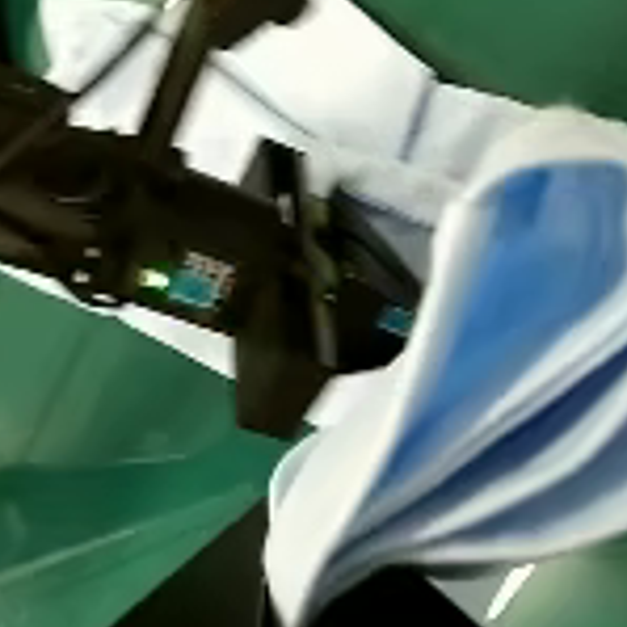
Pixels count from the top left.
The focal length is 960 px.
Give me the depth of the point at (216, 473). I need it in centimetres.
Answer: about 52.4 cm
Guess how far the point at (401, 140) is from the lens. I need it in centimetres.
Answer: about 46.1 cm
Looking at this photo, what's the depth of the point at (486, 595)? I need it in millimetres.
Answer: about 426 mm
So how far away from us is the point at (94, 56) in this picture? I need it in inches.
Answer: about 23.5 in
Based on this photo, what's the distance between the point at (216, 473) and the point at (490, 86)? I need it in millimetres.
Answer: about 243 mm
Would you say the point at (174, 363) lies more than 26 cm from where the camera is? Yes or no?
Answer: yes
